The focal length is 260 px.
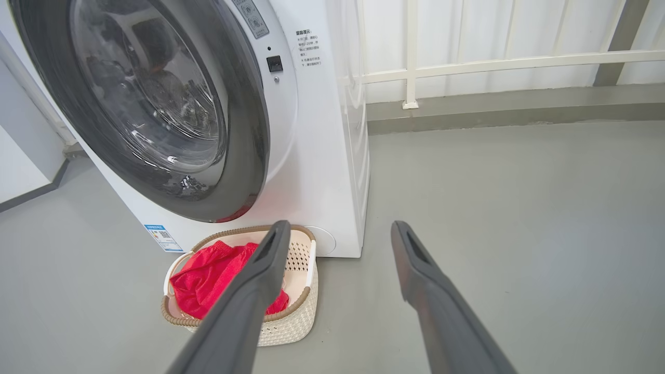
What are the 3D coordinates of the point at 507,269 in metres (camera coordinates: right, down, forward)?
(0.418, 0.142, 0.593)

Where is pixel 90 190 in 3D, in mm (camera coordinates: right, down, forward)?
(-1293, -103, 1340)

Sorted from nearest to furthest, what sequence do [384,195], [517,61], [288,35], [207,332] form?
1. [207,332]
2. [288,35]
3. [384,195]
4. [517,61]

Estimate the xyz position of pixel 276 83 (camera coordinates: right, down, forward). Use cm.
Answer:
(-9.2, -21.4, 42.9)

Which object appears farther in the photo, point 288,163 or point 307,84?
point 288,163

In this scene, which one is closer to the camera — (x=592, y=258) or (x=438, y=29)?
(x=592, y=258)

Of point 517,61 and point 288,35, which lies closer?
point 288,35

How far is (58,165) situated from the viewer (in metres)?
1.616

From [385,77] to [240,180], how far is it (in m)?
1.087

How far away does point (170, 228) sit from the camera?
71.4cm

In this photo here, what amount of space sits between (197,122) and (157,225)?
366 millimetres

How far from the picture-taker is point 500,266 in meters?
0.602

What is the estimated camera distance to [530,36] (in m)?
1.060

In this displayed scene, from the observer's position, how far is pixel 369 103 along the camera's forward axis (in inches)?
55.84

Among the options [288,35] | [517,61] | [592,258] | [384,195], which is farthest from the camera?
[517,61]

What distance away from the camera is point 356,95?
60.1 cm

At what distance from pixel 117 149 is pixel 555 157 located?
1328 mm

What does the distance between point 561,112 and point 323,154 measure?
3.971 ft

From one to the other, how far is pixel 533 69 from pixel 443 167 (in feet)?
2.676

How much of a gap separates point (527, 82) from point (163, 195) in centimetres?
164.5

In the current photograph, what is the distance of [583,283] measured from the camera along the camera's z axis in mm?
534

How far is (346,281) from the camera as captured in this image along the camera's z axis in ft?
2.103

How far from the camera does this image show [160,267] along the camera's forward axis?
0.790m
